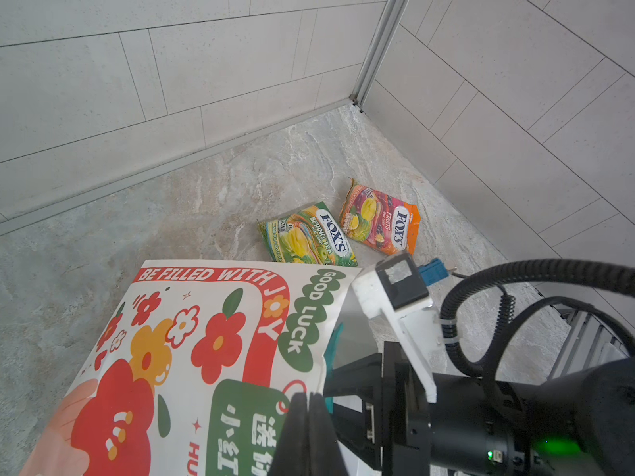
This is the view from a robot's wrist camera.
(1) Is it the spot at pixel (478,130) or the spot at pixel (131,251) that's farther from the camera?
Solution: spot at pixel (478,130)
(2) What's the spatial distance between the spot at pixel (19,308) and the spot at pixel (518,190) (millimeters)?
Solution: 902
(3) how far is it the spot at pixel (565,66) to the spot at pixel (487,112)
Give it in millimeters.
Solution: 125
(4) how much further back is the spot at pixel (487,112) compared to the spot at pixel (19,308)
Give it in millimeters.
Solution: 276
